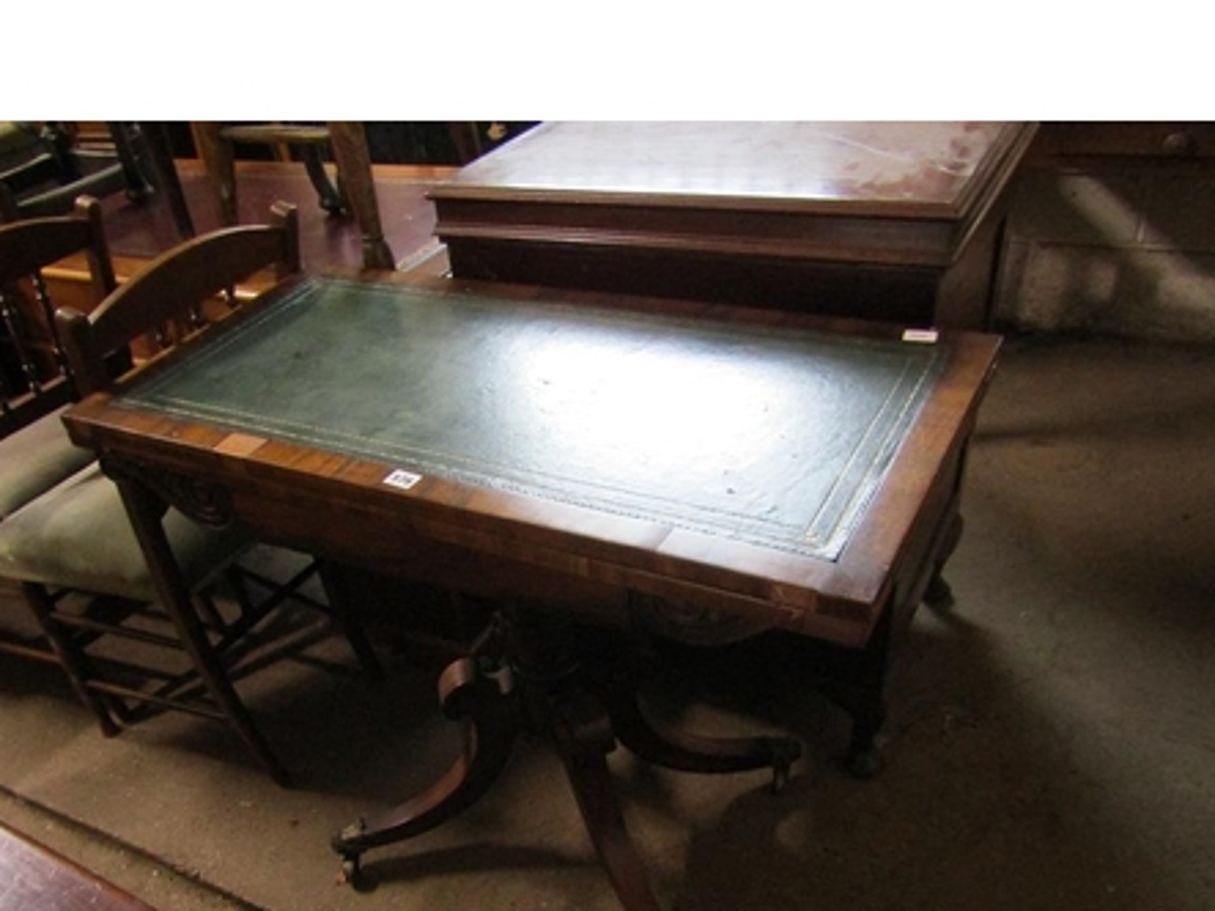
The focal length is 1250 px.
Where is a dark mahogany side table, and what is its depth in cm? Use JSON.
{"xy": [744, 215], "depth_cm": 148.4}
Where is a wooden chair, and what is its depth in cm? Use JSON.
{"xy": [152, 517], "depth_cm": 155.6}
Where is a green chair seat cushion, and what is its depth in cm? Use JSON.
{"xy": [100, 541], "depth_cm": 167.4}
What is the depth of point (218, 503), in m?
1.465
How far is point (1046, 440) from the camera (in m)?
2.298
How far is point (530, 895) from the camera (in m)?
1.661
